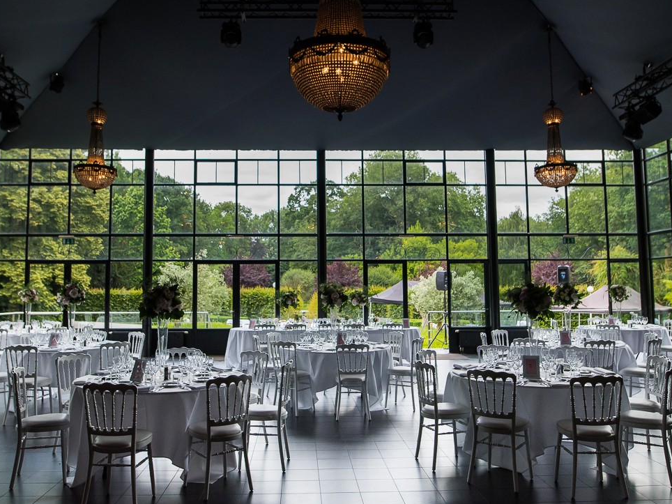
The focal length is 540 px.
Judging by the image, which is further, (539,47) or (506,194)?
(506,194)

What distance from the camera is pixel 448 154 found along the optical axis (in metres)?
13.9

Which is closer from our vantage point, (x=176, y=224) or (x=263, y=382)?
(x=263, y=382)

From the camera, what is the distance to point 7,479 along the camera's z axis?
16.4 feet

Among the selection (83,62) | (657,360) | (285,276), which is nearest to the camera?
(657,360)

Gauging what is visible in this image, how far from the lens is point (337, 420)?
7269 mm

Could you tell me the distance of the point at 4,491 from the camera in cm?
471

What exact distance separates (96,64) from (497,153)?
9633mm

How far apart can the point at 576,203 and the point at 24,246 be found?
13.9 meters

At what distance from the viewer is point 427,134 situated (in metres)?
13.1

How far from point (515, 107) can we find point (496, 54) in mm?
1443

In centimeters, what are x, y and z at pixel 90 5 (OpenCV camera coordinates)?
(-470, -470, 1024)

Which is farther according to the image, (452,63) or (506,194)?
(506,194)

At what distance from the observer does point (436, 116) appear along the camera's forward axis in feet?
41.4

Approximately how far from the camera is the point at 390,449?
5.96 m

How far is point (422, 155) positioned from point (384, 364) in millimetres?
7165

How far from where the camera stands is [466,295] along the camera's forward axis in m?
13.8

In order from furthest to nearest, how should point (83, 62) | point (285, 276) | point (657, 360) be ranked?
1. point (285, 276)
2. point (83, 62)
3. point (657, 360)

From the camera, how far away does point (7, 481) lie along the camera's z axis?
4.97 metres

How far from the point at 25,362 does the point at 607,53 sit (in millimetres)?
11862

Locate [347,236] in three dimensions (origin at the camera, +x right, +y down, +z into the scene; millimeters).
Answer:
(282, -383, 13536)

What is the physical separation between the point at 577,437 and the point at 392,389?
502cm

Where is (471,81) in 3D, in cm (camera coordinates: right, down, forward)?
(298, -376, 1197)
